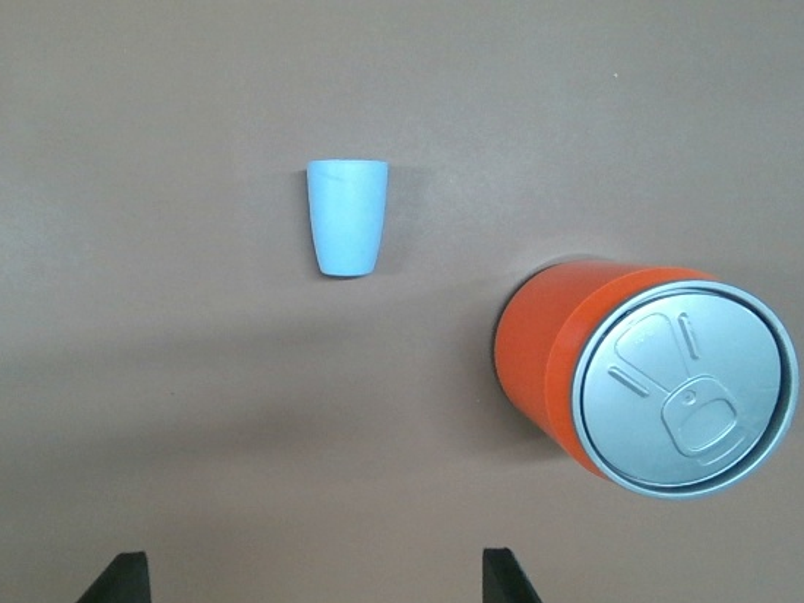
the orange can less than 0.2 metres from the end effector fingertips
a: No
b: Yes
a: No
Left or right of the gripper: the grey lid?
a: right
b: left
a: right
L/R offset to the cup at (x=345, y=189) from the tips?
Right: 0.006 metres.
how far in front of the tool tip is the grey lid, along the approach
a: 1.011 metres
b: 0.250 metres
c: 0.503 metres
d: 2.031 metres
b: 0.250 metres
To aim straight at the grey lid, how far up or down in the gripper's own frame should the gripper travel?
Up: 0.011 metres.
